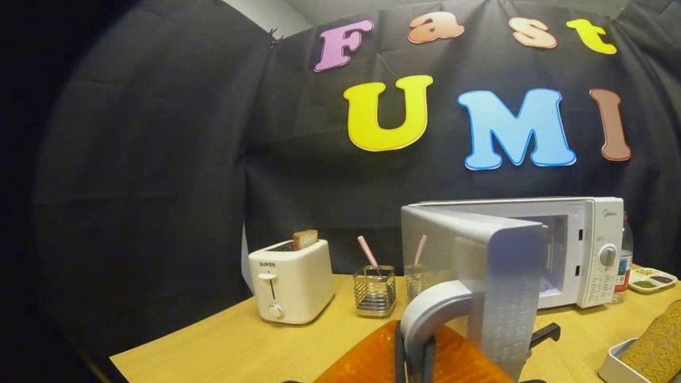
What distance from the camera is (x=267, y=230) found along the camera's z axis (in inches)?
38.00

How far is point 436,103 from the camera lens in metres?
0.746

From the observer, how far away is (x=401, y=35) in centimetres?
88.9

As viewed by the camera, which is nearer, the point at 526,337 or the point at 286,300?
the point at 526,337

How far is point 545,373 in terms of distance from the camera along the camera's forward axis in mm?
163

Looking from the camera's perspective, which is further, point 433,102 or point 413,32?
point 413,32

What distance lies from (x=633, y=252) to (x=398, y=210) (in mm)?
831

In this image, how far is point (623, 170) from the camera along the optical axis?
0.441 meters

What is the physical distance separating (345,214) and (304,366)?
584 millimetres

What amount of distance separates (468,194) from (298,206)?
568 mm

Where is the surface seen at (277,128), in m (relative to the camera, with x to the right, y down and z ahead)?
(-0.263, -0.288, 1.003)

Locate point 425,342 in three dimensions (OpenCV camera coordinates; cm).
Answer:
(3.6, 8.1, 9.7)

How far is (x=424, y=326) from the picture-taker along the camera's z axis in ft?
0.331

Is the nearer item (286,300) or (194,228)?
(286,300)

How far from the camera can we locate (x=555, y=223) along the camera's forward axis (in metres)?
0.340

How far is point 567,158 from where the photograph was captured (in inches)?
20.87

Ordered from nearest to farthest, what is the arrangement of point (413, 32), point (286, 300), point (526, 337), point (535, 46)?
1. point (526, 337)
2. point (286, 300)
3. point (535, 46)
4. point (413, 32)

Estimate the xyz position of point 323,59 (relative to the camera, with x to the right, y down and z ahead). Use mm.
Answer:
(-118, -662, 1014)

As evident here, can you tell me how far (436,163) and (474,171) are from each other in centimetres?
11.5

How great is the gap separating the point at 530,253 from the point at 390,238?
695mm

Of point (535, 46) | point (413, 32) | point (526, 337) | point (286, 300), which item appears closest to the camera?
point (526, 337)

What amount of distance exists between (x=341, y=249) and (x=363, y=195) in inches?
8.45

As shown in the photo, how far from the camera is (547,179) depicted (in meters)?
0.559
